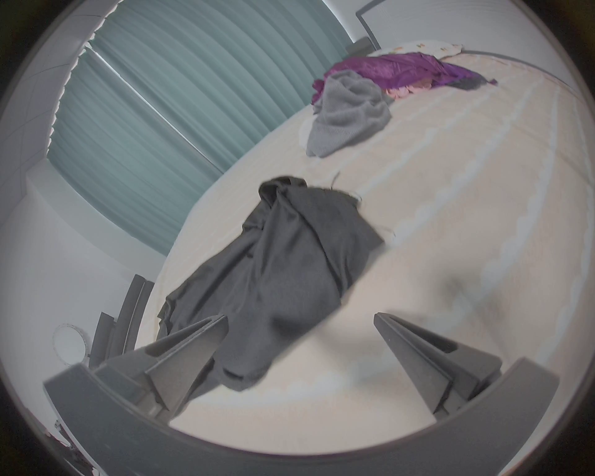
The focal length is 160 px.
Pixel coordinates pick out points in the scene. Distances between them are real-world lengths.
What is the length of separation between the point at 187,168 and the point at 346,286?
176.2cm

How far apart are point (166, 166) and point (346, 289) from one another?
73.68 inches

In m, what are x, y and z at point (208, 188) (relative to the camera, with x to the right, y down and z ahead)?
(-0.916, -0.512, 1.484)

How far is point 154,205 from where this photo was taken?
144.3 cm

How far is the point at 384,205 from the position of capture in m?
0.151

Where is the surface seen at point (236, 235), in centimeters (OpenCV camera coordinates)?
(-12.1, -0.5, 31.2)

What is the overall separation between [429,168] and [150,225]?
2481 millimetres

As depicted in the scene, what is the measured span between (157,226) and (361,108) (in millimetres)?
2351

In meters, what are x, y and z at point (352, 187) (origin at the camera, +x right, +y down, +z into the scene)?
(0.070, -0.064, 0.193)

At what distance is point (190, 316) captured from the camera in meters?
0.241

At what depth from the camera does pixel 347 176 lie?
210 millimetres

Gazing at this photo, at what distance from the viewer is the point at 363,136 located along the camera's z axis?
0.761ft

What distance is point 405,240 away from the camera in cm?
12.1

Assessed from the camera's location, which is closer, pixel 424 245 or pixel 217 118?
pixel 424 245

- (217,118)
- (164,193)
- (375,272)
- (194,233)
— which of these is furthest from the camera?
(164,193)

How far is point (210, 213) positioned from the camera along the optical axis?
1.969 feet

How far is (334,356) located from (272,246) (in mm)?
130

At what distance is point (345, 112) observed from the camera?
0.222 meters

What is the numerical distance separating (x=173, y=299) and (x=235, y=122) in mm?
1413

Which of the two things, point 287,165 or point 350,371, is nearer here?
point 350,371

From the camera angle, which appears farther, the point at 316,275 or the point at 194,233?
the point at 194,233

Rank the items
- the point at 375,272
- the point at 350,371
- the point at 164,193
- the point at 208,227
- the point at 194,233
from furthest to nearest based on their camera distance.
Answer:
the point at 164,193 → the point at 194,233 → the point at 208,227 → the point at 375,272 → the point at 350,371

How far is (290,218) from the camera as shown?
0.602ft
